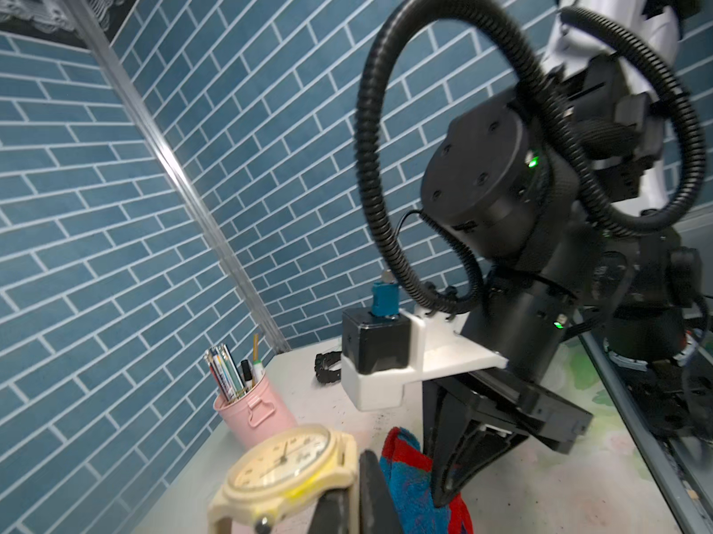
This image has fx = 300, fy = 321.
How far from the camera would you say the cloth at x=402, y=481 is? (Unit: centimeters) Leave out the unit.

19.2

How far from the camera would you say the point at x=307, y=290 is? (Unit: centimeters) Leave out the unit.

82.2

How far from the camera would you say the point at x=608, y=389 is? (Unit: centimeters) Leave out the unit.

31.7

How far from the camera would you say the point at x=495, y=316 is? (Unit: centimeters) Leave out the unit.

18.9

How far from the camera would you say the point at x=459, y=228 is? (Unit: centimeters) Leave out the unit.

16.5

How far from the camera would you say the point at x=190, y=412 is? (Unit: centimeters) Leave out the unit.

65.4

